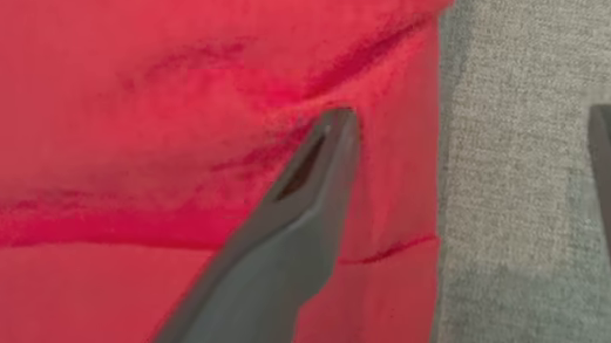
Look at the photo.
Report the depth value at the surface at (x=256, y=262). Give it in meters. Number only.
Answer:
0.081
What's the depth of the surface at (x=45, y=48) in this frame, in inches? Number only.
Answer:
4.9
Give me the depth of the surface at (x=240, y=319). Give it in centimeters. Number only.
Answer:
7.5
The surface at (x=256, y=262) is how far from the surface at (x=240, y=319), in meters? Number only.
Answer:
0.008
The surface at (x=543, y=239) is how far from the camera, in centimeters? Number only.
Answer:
14.0
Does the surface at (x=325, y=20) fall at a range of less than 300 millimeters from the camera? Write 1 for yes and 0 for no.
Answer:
1
